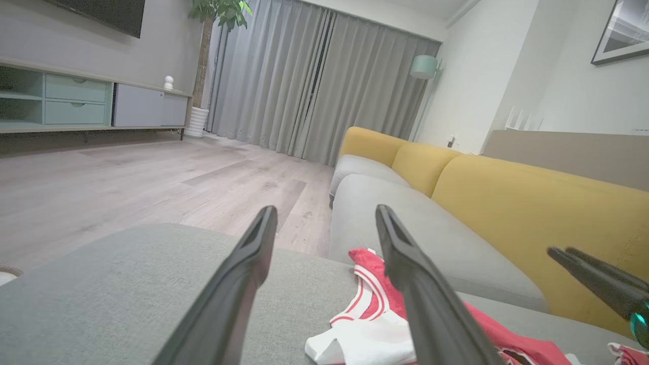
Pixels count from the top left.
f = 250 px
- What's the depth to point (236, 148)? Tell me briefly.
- The z-distance from the camera to point (236, 148) is 3.0 m.
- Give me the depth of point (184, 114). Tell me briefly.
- The estimated depth of point (184, 114) from the camera is 2.5 m.
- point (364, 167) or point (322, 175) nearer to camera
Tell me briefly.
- Looking at point (364, 167) and point (322, 175), what sits nearer the lens is point (364, 167).
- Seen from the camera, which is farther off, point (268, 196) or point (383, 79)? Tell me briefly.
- Out of point (268, 196) and point (383, 79), the one further from the camera is point (383, 79).
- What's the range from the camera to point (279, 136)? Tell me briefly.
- Point (279, 136) is at a depth of 3.6 m.
